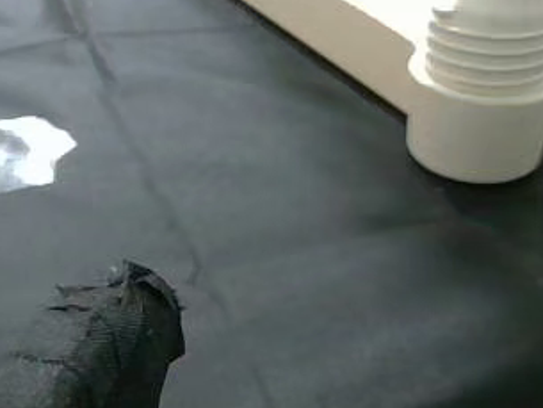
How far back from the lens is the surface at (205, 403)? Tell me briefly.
The distance between the lens and the surface at (205, 403) is 7.6 in.
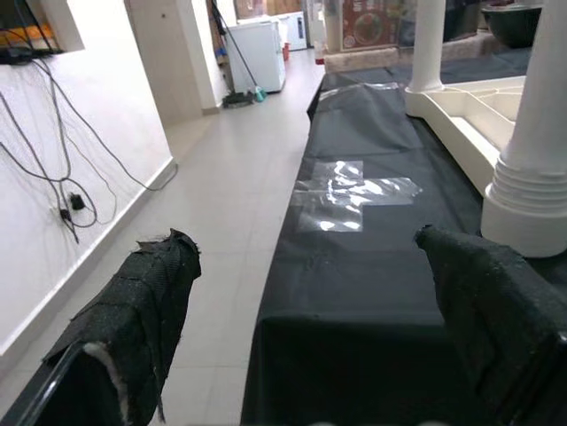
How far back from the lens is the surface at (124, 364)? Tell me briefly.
The distance between the lens and the surface at (124, 364) is 2.5 in.
